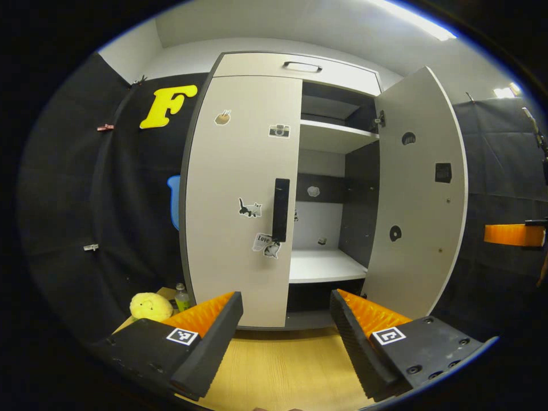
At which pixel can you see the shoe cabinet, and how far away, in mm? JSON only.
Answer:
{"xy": [240, 194], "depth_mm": 398}

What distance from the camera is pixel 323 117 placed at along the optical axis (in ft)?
2.148

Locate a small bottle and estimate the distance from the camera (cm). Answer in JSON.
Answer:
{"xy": [181, 297], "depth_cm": 52.1}

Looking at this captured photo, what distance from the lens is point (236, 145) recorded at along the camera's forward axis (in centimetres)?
38.8

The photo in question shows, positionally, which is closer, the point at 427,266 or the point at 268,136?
the point at 427,266

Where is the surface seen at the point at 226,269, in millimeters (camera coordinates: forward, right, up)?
(412, -117, -177)

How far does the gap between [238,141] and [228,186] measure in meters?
0.119

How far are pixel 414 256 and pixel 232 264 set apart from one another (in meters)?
0.409

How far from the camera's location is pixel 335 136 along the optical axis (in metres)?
0.493

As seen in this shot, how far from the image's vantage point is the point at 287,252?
0.415 metres

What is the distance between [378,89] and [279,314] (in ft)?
2.735

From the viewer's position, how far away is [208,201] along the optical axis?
39.4 centimetres

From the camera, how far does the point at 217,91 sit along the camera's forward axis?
37.4 centimetres

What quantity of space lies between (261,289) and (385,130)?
577 millimetres

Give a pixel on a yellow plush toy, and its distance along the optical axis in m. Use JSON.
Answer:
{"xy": [150, 306], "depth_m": 0.475}

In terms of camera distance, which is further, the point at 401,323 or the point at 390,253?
the point at 390,253

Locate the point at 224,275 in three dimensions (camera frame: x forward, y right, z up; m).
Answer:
(0.413, -0.125, -0.198)

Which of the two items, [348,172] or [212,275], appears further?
[348,172]

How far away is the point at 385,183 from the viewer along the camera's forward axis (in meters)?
0.405

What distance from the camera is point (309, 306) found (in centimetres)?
56.0
